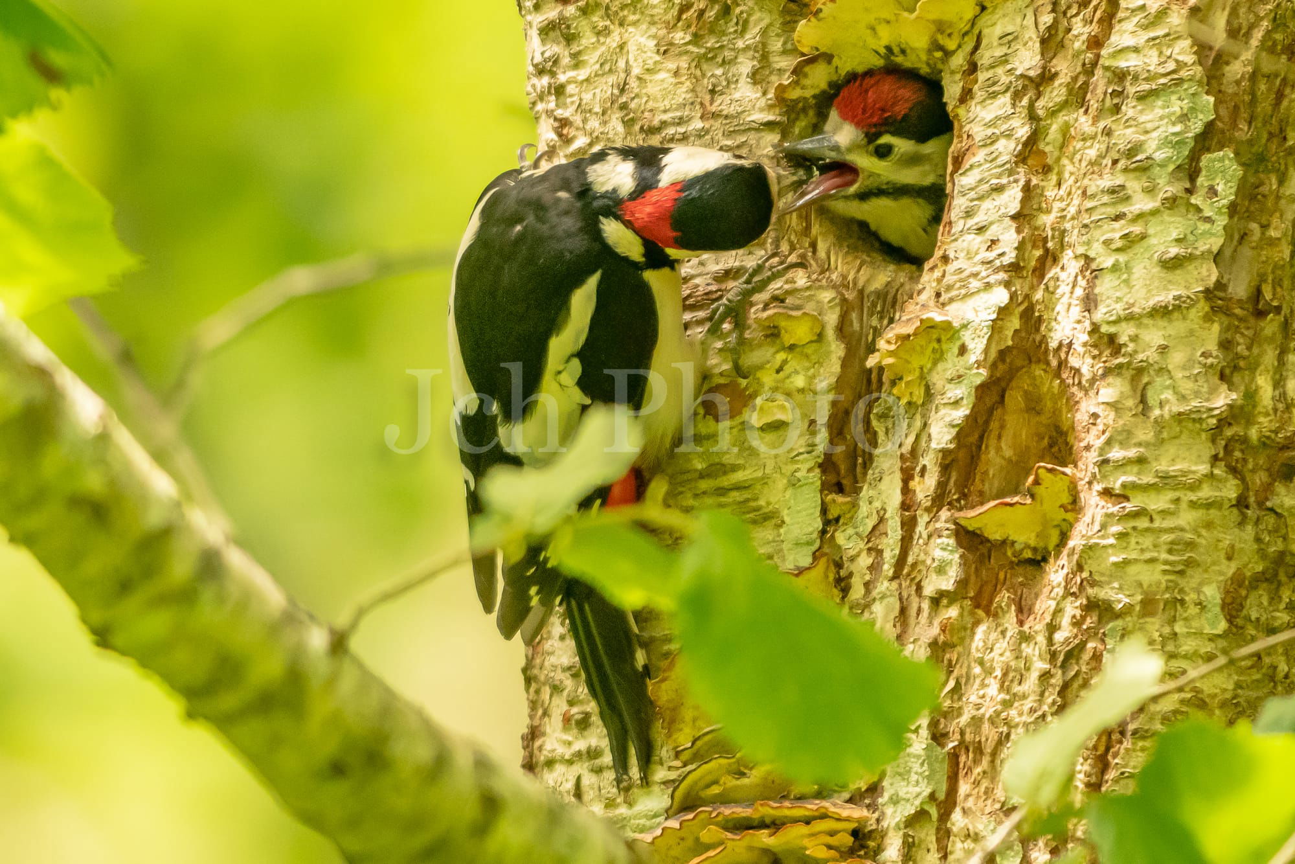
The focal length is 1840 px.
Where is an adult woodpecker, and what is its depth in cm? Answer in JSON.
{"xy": [584, 348], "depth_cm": 54.9}
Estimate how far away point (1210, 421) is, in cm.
44.3
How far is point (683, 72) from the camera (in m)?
0.549
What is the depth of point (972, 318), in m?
0.474
